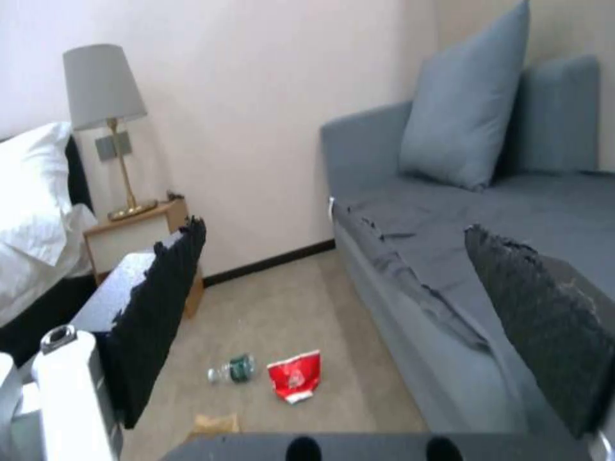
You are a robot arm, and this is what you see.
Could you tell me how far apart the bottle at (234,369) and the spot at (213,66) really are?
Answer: 1.25 m
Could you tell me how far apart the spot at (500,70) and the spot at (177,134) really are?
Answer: 1.55 m
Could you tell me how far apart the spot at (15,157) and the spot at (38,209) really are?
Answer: 0.47 m
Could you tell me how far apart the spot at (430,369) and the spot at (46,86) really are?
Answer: 2.07 m
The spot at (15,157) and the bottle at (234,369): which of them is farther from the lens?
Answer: The spot at (15,157)
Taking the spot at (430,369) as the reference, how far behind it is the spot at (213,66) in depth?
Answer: 1.10 m
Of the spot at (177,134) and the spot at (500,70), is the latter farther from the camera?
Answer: No
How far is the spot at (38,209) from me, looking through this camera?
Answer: 1.19 m
